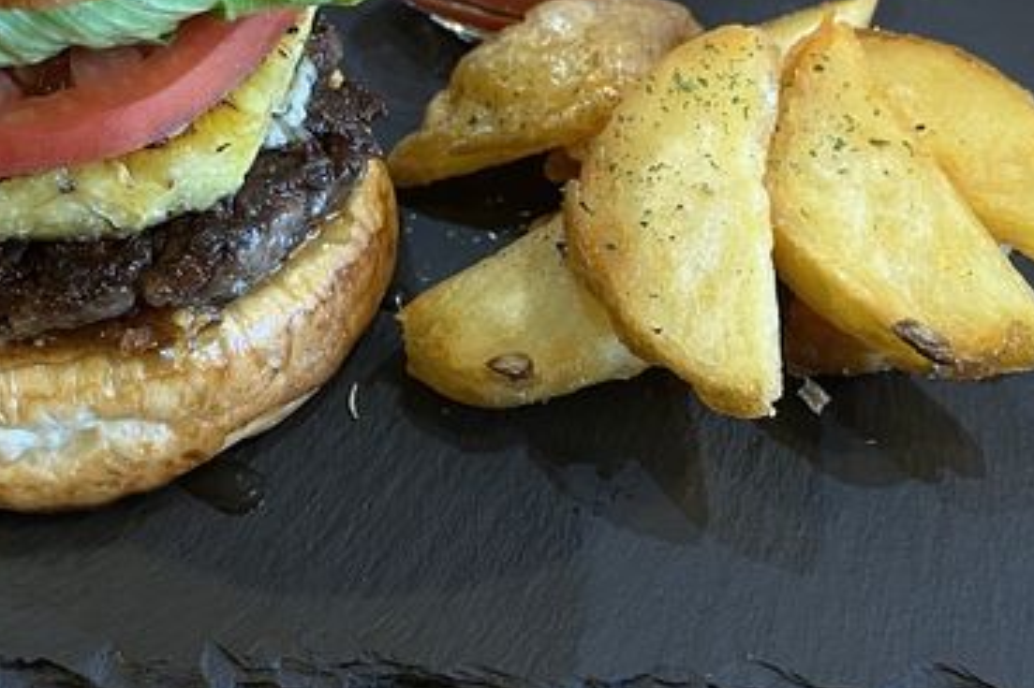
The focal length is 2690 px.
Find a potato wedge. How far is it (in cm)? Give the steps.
Location: (689, 220)
Edge pixels: (684, 46), (712, 408)
Size in pixels = sqrt((712 - 684)**2 + (408 - 46)**2) = 363 px
True size ~ 5.7 cm
Depth = focal length * true size / size in pixels = 2690 * 5.7 / 363 = 42.2 cm
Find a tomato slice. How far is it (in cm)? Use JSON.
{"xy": [18, 113], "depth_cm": 40.1}
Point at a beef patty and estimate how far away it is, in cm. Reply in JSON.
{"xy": [57, 265], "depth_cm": 41.9}
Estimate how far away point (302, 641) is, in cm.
41.4
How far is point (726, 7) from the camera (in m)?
0.54
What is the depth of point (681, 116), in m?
0.43
